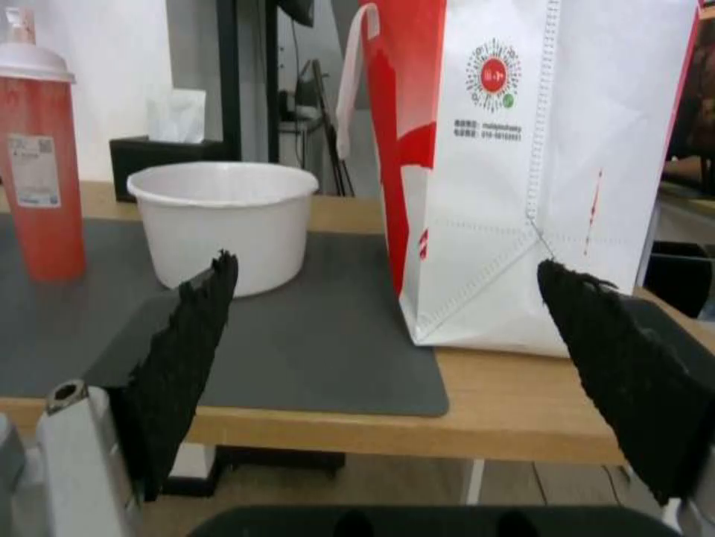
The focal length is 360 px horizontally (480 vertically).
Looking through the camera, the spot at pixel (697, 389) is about 70 mm away.
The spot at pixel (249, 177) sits 582 mm from the camera.
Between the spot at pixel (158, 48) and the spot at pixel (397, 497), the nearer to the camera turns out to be the spot at pixel (158, 48).
